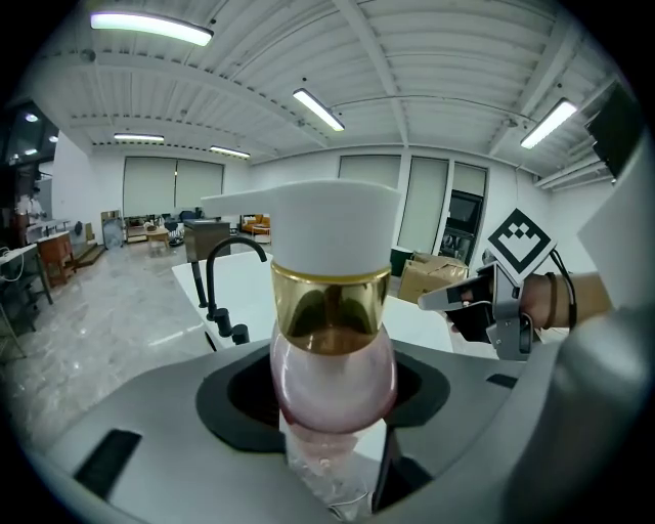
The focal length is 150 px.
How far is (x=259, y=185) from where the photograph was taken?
527.1 cm

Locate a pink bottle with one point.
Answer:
(334, 358)

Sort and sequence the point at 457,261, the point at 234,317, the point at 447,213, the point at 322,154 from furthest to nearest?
1. the point at 322,154
2. the point at 447,213
3. the point at 457,261
4. the point at 234,317

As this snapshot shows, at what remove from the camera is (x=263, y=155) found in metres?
4.656

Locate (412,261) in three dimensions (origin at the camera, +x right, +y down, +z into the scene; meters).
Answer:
(1.378, -0.052, 2.184)

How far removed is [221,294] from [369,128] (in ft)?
12.112

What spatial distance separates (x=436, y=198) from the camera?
2.658 meters

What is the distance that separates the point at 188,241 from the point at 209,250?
455mm

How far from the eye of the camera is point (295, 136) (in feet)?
10.729

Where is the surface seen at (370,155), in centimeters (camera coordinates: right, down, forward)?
(113.0, -262.2, 313.7)

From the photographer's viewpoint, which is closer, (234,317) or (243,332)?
(243,332)

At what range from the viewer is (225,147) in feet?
10.432

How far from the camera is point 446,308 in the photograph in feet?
0.515

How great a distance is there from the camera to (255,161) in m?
5.082

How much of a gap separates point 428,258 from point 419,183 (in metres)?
1.721

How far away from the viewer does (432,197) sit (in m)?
2.696

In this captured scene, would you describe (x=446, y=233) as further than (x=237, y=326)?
Yes

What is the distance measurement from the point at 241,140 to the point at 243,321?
5.055 metres
